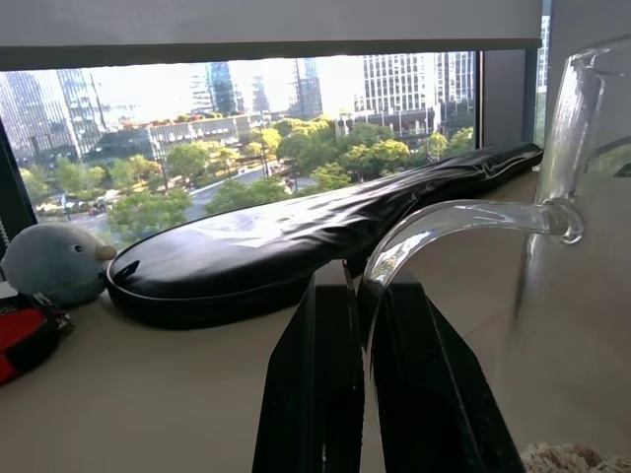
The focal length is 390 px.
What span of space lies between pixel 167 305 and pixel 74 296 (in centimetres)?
12.1

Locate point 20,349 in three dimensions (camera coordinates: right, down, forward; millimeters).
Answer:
(-212, 81, 274)

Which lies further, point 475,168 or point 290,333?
point 475,168

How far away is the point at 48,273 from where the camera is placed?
35.4cm

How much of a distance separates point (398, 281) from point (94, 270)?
1.241 feet

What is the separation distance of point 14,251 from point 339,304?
39.5cm

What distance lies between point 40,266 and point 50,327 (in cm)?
7.9

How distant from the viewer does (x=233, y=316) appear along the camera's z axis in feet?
1.058

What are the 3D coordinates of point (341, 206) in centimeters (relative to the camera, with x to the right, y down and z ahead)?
(3.2, -3.8, 48.2)

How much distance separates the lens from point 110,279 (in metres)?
0.358

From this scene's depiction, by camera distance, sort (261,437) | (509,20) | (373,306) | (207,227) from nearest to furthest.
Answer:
(261,437), (373,306), (207,227), (509,20)

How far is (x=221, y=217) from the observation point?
20.85 inches

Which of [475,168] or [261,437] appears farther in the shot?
[475,168]

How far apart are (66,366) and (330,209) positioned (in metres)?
0.313

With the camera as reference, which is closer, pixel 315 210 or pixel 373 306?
pixel 373 306

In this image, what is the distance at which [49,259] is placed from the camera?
35.6 centimetres

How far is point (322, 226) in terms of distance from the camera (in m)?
0.419

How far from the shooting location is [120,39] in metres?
0.576

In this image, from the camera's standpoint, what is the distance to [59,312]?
329 mm

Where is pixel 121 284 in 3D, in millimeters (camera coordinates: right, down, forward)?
(-177, 44, 352)

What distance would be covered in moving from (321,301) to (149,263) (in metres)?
0.353

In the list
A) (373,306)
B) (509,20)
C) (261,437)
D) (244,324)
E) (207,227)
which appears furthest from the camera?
(509,20)

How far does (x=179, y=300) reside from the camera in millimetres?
317
